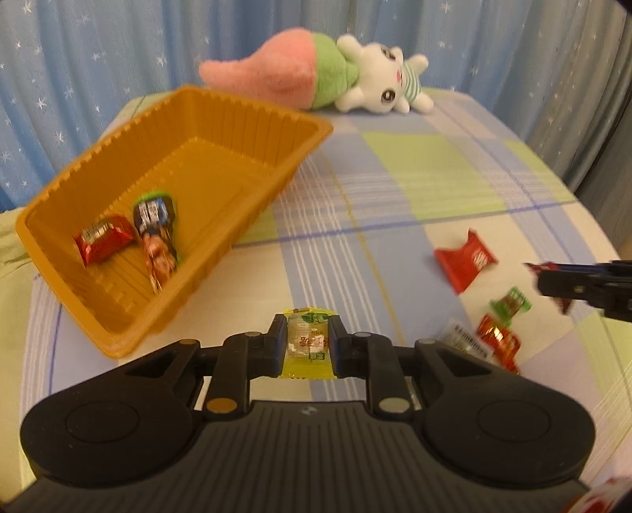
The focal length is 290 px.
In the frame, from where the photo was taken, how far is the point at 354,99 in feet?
1.325

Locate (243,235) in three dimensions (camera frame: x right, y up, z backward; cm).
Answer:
(-6.1, 1.3, -26.7)

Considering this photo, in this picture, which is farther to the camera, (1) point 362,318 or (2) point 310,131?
(2) point 310,131

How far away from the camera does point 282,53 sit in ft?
1.104

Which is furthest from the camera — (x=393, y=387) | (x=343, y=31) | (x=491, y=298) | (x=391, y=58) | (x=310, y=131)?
(x=343, y=31)

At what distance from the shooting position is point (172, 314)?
20.1 centimetres

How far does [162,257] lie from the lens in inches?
8.58

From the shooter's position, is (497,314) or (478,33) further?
(478,33)

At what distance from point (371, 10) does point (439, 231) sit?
52.3cm

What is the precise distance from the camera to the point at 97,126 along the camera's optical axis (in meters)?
0.544

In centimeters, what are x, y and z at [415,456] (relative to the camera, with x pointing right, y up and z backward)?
(2.0, -3.9, -4.3)

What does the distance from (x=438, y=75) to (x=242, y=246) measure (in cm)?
66.8

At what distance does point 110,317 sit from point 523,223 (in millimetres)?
450

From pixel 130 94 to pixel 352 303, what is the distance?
0.656 metres

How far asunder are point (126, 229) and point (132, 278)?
1.89 inches

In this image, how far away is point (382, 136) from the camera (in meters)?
0.393

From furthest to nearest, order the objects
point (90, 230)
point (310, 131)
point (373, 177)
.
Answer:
point (373, 177) > point (310, 131) > point (90, 230)

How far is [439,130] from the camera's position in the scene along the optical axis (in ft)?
1.402

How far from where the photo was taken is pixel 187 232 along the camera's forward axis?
0.855 feet

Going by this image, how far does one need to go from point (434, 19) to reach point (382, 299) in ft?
2.201

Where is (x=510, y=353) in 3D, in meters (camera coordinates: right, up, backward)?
(0.166, -0.086, -0.191)

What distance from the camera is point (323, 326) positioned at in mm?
133

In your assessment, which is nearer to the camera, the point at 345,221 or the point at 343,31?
the point at 345,221
